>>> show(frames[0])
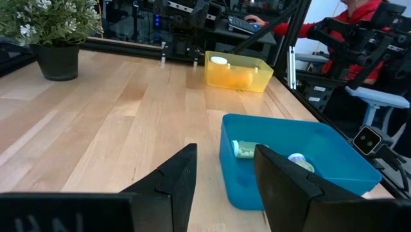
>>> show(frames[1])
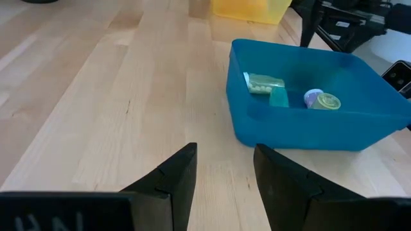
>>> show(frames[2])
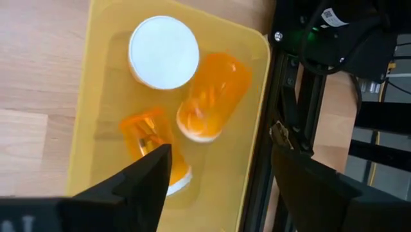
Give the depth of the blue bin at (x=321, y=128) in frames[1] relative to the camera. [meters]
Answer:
about 0.204 meters
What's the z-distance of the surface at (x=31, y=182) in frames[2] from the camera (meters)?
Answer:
about 0.168 meters
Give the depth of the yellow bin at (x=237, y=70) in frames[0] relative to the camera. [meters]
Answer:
about 0.557 meters
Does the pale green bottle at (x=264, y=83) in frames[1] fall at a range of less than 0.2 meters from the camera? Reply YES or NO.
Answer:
NO
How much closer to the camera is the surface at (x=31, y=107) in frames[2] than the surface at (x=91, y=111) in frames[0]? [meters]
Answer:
0.218 meters
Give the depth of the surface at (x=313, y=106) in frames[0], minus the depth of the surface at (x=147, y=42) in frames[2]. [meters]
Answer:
0.439 meters
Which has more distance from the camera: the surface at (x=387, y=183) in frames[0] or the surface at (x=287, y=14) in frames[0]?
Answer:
the surface at (x=287, y=14) in frames[0]
